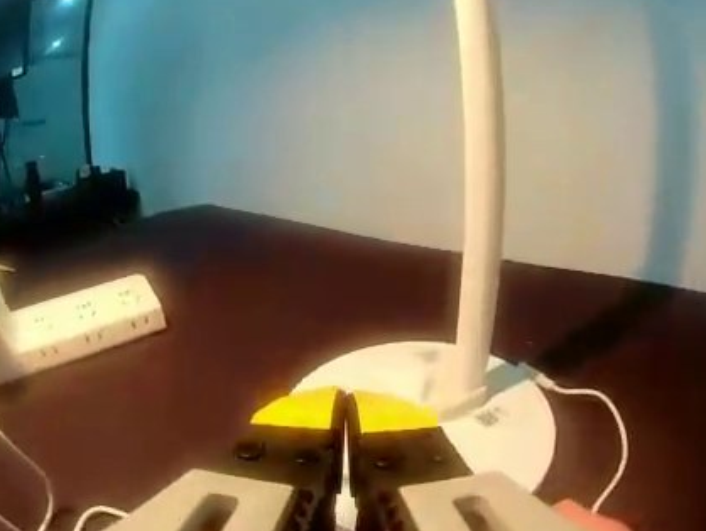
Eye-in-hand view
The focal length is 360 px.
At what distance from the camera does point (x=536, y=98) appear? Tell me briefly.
About 32.4 cm.
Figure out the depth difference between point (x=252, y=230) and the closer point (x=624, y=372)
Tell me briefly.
41.2 cm behind.
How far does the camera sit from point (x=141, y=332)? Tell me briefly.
That's 26.6 cm.
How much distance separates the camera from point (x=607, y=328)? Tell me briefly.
Roughly 23.9 cm.
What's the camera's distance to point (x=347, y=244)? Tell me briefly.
Estimated at 50.3 cm.
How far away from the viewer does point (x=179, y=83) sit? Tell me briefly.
Its depth is about 83.5 cm.
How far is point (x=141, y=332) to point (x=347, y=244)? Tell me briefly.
30.7 cm
